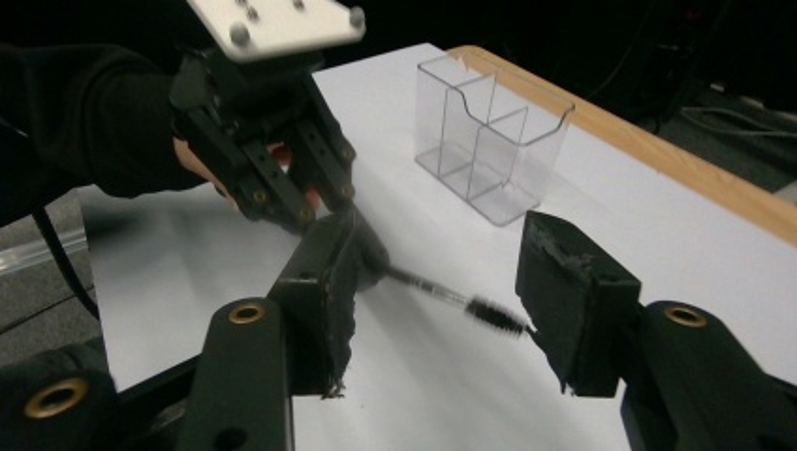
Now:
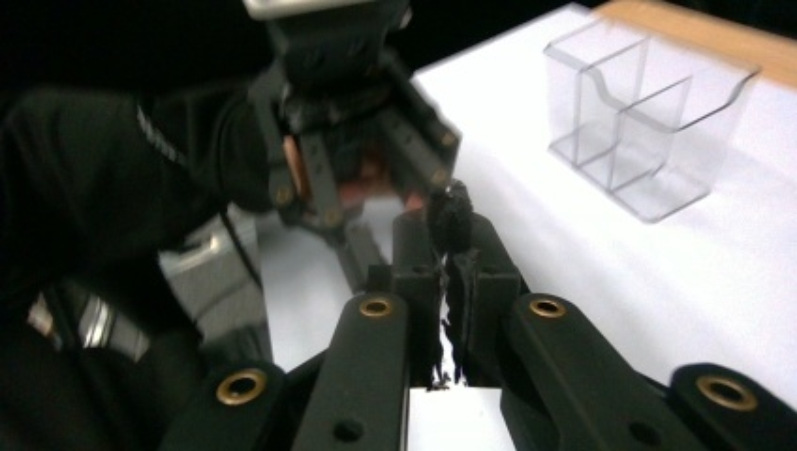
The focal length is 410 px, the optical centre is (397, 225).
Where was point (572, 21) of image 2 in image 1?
[431, 54]
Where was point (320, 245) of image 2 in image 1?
[173, 247]
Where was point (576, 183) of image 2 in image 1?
[438, 191]
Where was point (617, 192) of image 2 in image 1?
[472, 201]
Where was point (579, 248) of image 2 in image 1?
[443, 249]
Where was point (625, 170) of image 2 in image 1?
[479, 182]
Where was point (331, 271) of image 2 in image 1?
[188, 275]
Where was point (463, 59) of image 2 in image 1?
[332, 72]
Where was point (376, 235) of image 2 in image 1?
[242, 237]
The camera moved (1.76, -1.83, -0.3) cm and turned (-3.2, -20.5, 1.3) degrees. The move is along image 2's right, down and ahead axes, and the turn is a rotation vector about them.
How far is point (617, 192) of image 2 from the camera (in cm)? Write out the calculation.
Same point in image 1: (472, 201)
Lens distortion: small
Corrected for the turn = (472, 201) rotated by (3.2, 20.5, -1.3) degrees = (642, 169)
Parallax in x = 642 - 617 = 25 px
Pixels from centre = 642 - 397 = 245 px
Depth = (focal length × move right - pixels from centre × move ahead) / parallax = (410 × 1.76 - 245 × (-0.3)) / 25 = (721.6 - (-73.5)) / 25 = 795.1 / 25 = 31.8 cm
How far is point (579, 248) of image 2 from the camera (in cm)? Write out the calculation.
Same point in image 1: (443, 249)
Lens distortion: small
Corrected for the turn = (443, 249) rotated by (3.2, 20.5, -1.3) degrees = (605, 224)
Parallax in x = 605 - 579 = 26 px
Pixels from centre = 605 - 397 = 208 px
Depth = (focal length × move right - pixels from centre × move ahead) / parallax = (410 × 1.76 - 208 × (-0.3)) / 26 = (721.6 - (-62.4)) / 26 = 784 / 26 = 30.2 cm
